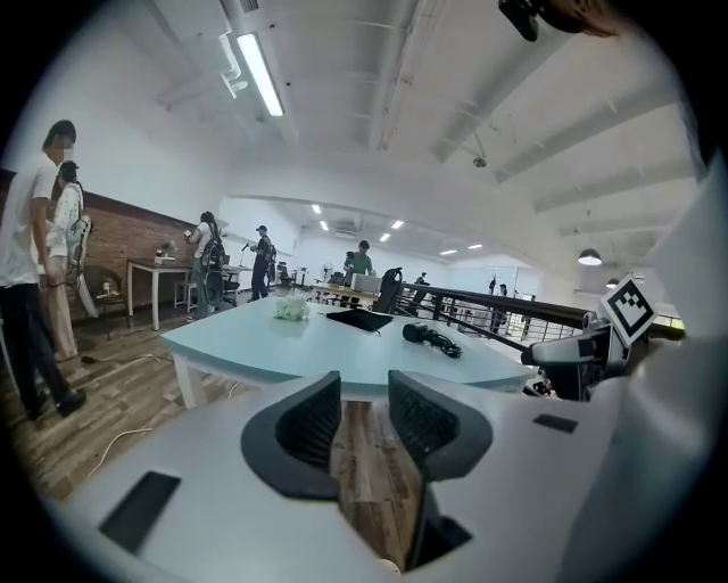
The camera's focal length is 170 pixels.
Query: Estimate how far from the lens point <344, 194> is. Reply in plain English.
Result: The depth is 2.70 m.
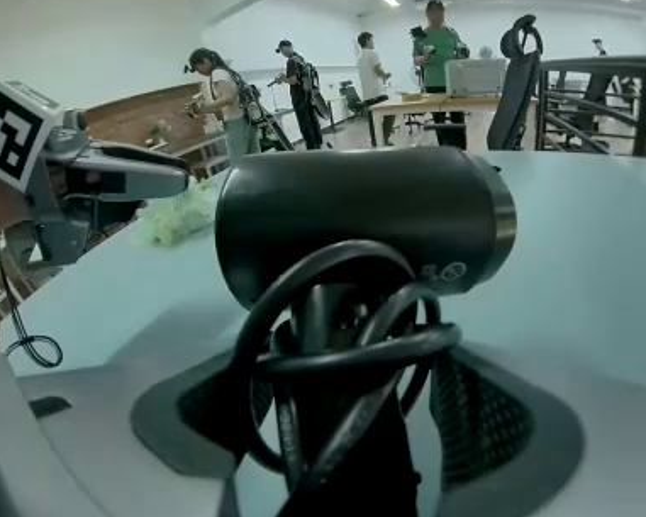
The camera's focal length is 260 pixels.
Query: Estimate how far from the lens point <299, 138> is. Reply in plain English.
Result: The depth is 4.38 m.
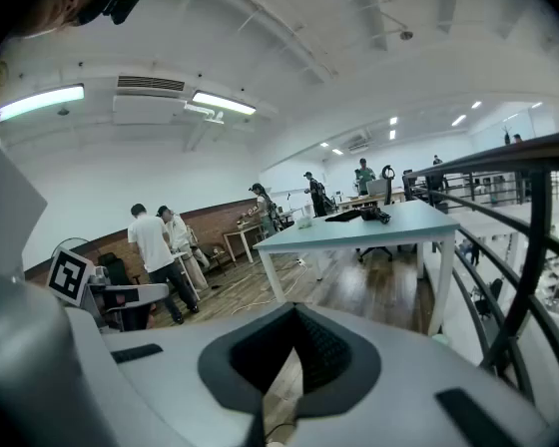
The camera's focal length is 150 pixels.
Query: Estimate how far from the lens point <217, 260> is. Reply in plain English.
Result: The depth is 3.00 m.
